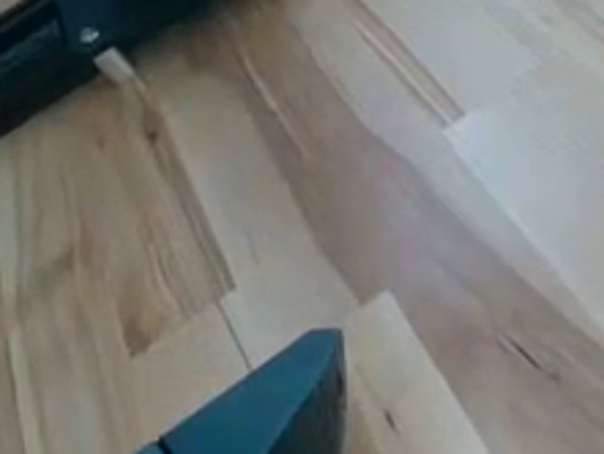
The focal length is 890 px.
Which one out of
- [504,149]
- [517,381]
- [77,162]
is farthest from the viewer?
[77,162]

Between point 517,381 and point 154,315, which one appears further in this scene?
point 154,315

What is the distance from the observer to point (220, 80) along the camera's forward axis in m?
0.389

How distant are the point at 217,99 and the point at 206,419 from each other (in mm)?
310

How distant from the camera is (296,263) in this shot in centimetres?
30.1

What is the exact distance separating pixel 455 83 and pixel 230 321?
116mm

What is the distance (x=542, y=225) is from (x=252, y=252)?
0.104 m

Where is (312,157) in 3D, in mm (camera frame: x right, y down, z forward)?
(5, -26, 330)

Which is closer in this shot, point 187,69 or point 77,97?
point 187,69

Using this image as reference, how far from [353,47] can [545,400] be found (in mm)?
182

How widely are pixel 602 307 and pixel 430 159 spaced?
0.089 metres

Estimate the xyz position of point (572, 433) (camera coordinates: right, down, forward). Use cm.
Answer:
(6.9, 5.3, 21.8)

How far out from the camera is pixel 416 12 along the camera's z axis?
354 millimetres

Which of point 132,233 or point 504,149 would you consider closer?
point 504,149

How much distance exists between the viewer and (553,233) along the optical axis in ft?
0.843

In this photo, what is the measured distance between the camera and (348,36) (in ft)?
1.200

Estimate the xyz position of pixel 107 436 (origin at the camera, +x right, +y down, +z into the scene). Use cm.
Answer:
(-6.0, 6.7, 29.5)

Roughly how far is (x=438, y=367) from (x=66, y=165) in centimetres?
21.9

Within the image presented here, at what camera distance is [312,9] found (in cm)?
38.9

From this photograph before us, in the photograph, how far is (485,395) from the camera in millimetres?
237

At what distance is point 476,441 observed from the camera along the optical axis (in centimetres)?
23.0

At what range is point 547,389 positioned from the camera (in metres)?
0.229

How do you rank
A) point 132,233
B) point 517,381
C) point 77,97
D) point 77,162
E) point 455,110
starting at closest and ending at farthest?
point 517,381
point 455,110
point 132,233
point 77,162
point 77,97
